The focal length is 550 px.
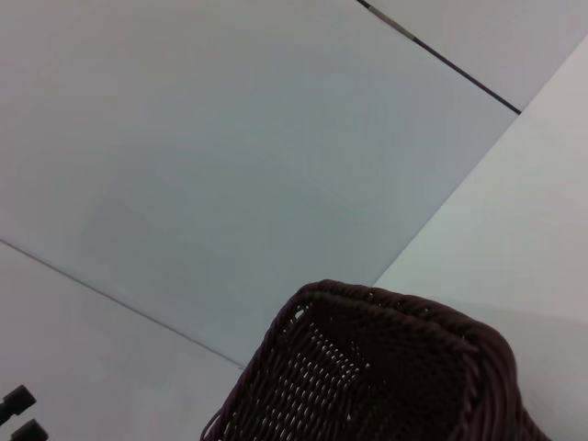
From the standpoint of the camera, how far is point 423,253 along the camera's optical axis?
1.695ft

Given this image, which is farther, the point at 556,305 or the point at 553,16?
the point at 553,16

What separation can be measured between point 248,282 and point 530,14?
14.07 inches

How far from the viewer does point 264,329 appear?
608 mm

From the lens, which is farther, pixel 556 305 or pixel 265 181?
pixel 265 181

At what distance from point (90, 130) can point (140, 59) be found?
0.087m

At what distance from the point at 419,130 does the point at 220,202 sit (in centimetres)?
20.2

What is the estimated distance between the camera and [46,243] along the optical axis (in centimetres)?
58.7

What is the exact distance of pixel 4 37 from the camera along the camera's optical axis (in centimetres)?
49.8

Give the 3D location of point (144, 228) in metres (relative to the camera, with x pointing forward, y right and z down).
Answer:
(0.569, -0.159, 0.007)

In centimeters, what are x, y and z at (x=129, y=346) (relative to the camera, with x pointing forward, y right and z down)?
(63.5, -19.4, 14.2)

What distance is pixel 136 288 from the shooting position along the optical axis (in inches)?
23.69

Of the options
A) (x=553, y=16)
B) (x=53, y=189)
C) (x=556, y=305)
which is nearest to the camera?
(x=556, y=305)

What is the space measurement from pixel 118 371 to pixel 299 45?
42.3 cm

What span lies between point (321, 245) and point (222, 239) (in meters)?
0.100

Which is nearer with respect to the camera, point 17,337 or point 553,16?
point 553,16

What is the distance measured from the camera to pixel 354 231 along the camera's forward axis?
54.5 centimetres

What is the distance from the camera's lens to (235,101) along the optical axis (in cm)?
50.3

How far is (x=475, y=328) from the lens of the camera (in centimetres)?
27.4

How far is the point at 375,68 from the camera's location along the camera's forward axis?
0.478 meters

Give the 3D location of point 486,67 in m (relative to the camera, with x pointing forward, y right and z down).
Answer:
(0.468, 0.155, -0.129)

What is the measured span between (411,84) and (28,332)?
0.494 metres

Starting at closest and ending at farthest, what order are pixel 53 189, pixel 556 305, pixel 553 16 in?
pixel 556 305 < pixel 553 16 < pixel 53 189
